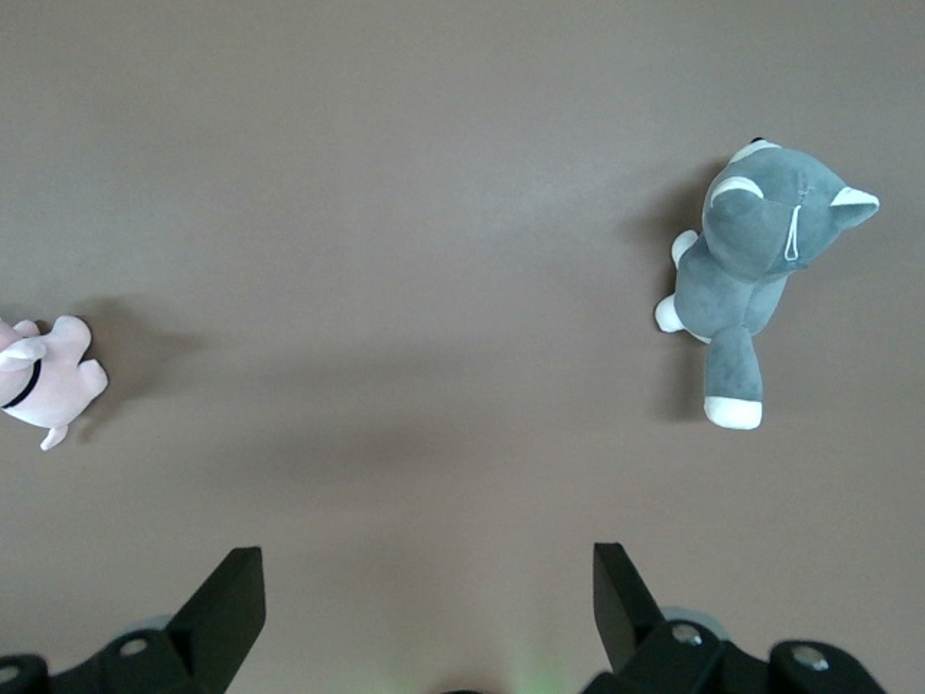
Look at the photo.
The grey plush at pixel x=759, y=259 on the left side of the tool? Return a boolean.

False

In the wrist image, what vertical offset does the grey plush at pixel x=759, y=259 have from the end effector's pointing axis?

Up: 100 mm

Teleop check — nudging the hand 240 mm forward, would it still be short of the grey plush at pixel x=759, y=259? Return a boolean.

True

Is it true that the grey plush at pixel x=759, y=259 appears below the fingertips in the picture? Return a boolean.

False

